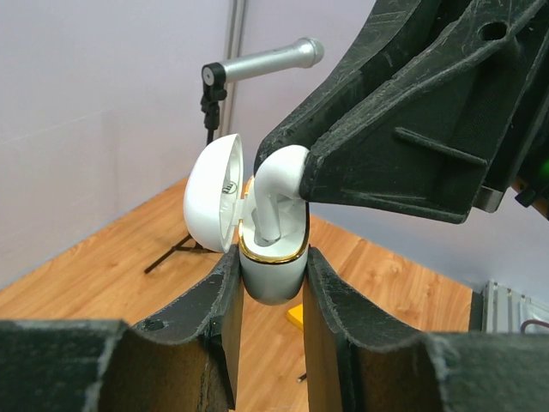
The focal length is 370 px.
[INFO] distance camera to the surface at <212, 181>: 111 mm
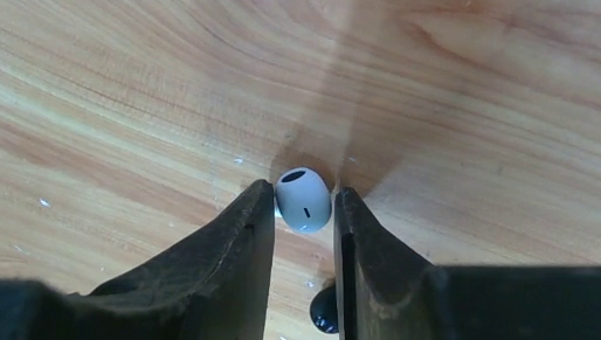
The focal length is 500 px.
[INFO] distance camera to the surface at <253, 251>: 114 mm
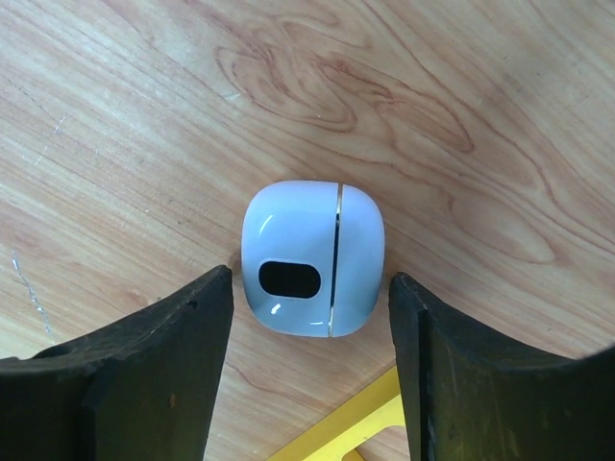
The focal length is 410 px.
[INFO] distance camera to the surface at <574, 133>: 122 mm
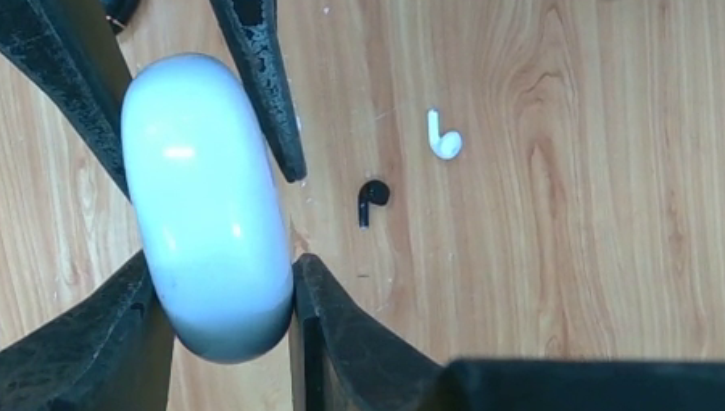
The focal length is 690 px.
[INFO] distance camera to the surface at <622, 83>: 453 mm
